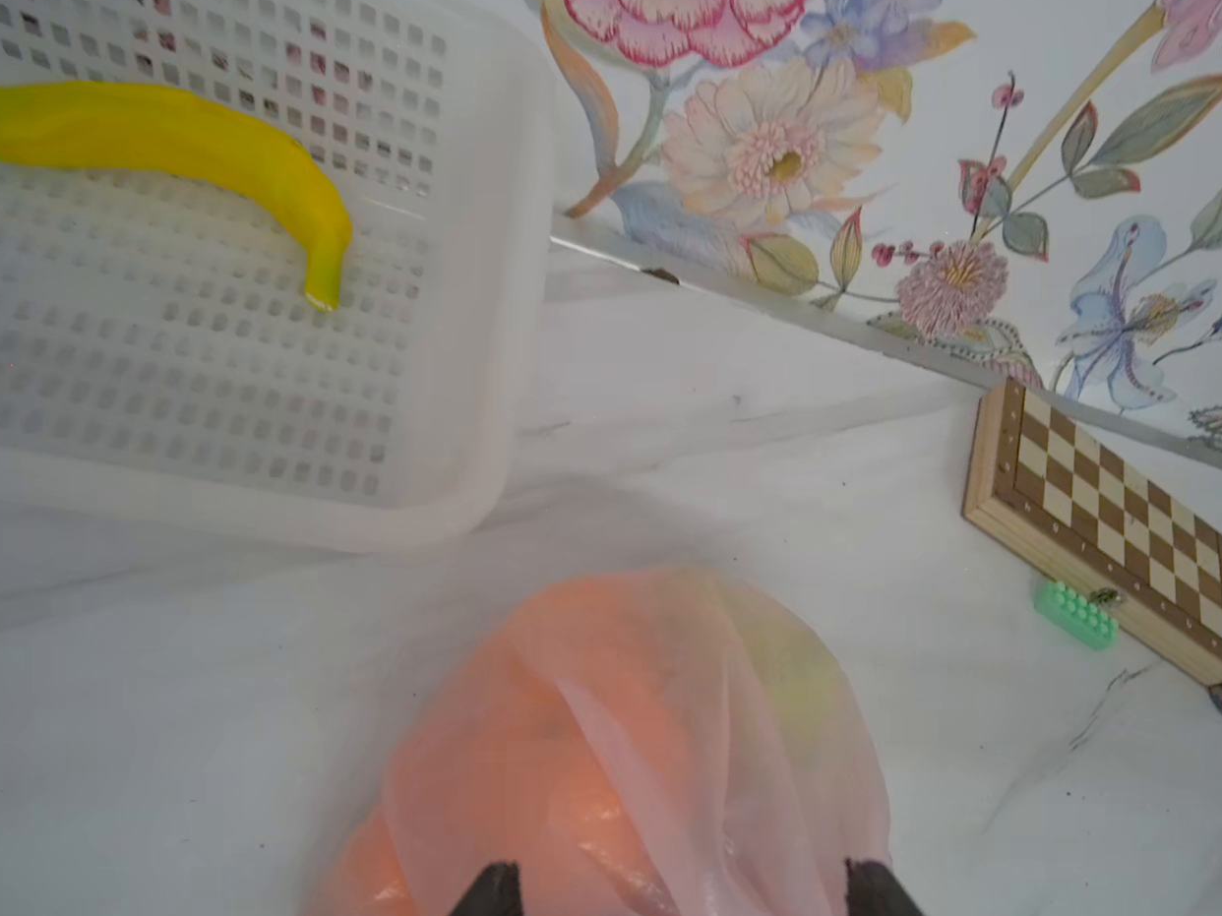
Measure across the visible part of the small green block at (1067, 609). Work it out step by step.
Real size ≈ 6.5 cm
Edge pixels: (1036, 590), (1116, 640)
Size in the image = √((1116 − 1036)² + (640 − 590)²) = 94 px
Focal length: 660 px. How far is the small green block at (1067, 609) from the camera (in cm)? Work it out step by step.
Distance = focal length × real size / size in the image = 660 × 6.5 / 94 = 45.6 cm
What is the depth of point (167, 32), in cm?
31.0
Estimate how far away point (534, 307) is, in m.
0.260
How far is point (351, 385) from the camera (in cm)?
31.9
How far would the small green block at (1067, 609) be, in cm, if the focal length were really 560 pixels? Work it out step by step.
Distance = focal length × real size / size in the image = 560 × 6.5 / 94 = 38.7 cm
